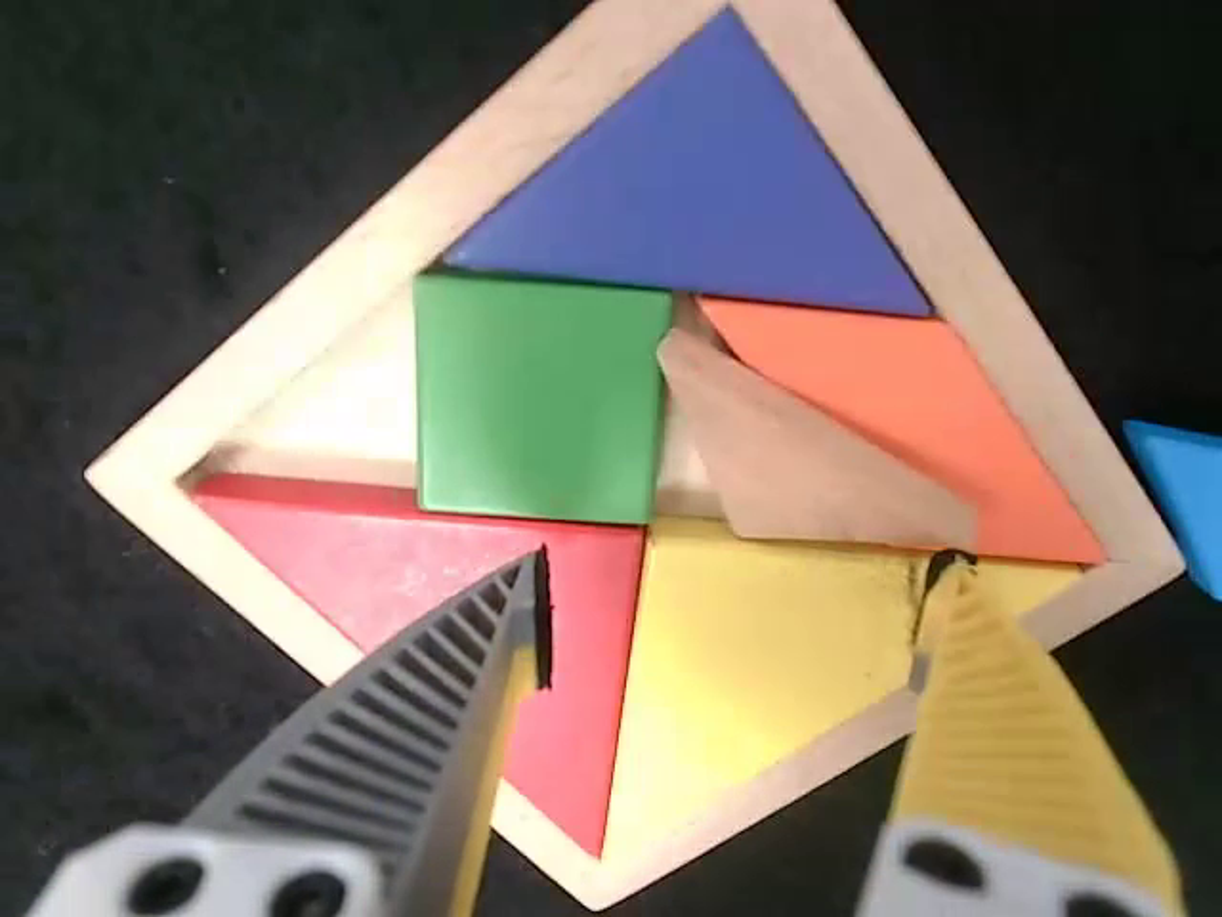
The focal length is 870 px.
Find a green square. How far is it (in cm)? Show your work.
Location: (537, 373)
Edges: (419, 391), (659, 408)
Size in the image = sqrt((659 - 419)**2 + (408 - 391)**2) = 241 px
Real size ~ 3.4 cm
Distance from the camera = focal length * real size / size in the image = 870 * 3.4 / 241 = 12.3 cm
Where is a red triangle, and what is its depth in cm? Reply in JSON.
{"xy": [371, 558], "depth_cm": 13.1}
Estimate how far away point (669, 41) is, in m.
0.102
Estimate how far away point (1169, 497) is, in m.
0.130
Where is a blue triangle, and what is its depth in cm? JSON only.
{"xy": [701, 186], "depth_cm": 10.9}
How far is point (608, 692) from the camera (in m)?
0.141
